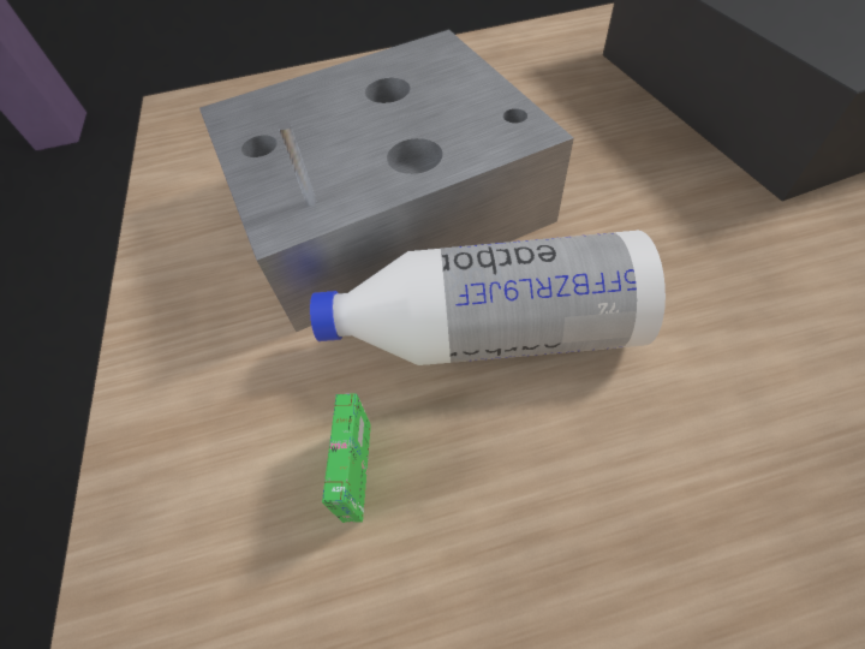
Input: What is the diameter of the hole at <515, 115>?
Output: Approximately 0.017 m
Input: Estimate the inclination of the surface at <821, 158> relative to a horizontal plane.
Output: Approximately 90 degrees
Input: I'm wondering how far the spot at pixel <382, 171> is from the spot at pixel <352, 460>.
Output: Approximately 0.178 m
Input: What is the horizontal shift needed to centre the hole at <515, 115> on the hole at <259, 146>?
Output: Approximately 0.177 m
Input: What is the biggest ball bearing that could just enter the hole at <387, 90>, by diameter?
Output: Approximately 0.034 m
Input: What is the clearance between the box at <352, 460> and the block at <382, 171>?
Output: Approximately 0.083 m
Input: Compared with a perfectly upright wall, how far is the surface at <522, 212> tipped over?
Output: Approximately 0 degrees
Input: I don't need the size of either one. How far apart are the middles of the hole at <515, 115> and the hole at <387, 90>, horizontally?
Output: Approximately 0.100 m
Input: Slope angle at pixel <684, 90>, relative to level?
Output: Approximately 90 degrees
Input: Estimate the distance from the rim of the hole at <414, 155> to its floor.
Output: Approximately 0.015 m
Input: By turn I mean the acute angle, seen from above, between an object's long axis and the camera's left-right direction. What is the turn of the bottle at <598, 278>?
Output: Approximately 3 degrees
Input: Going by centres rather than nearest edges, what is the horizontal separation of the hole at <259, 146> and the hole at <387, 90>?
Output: Approximately 0.104 m
